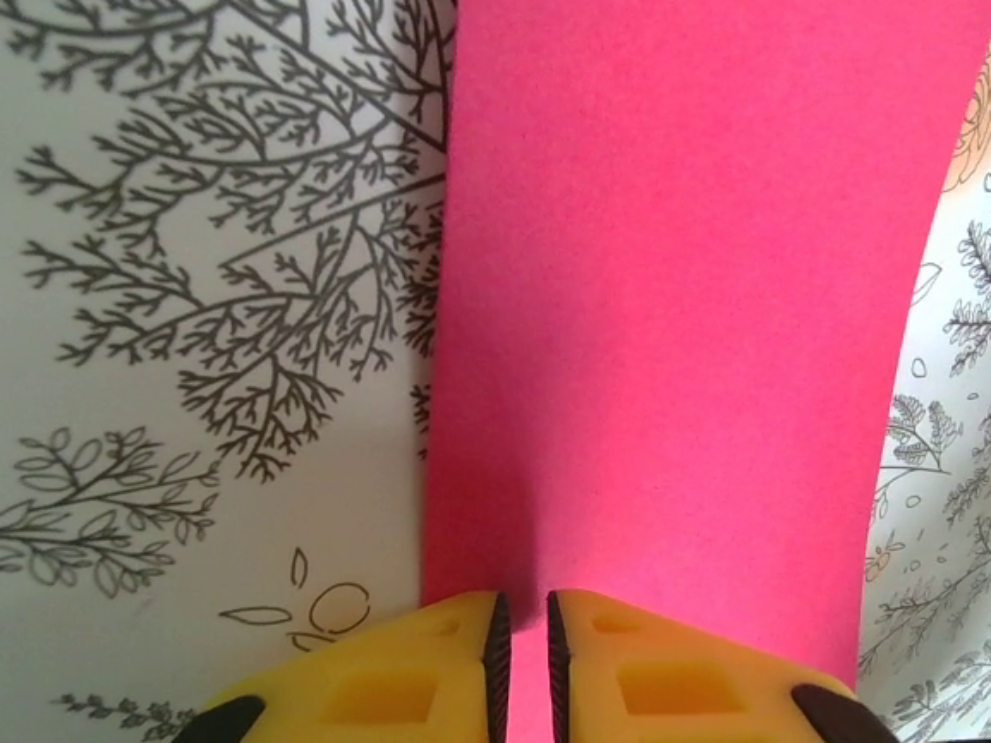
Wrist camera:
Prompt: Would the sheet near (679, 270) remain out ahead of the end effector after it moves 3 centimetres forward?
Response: no

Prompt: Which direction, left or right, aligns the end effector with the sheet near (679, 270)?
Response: Pretty sure it's right.

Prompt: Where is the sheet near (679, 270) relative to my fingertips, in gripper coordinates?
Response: Shift 2.0 centimetres to the right, 4.5 centimetres up and 1.7 centimetres forward.

